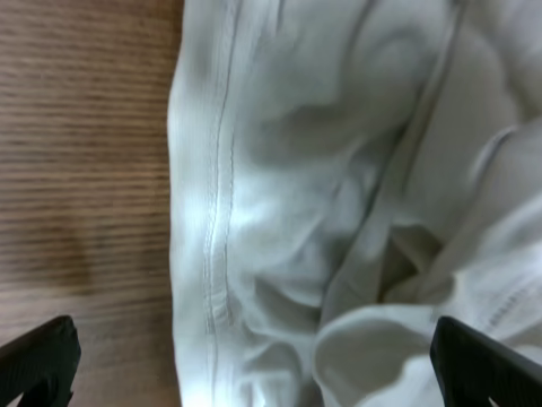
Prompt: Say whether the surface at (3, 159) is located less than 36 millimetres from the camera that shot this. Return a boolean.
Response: False

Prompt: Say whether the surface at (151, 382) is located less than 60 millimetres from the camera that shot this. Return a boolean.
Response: False

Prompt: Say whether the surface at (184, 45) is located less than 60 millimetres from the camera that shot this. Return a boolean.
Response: False

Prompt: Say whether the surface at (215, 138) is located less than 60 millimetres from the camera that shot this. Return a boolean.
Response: False

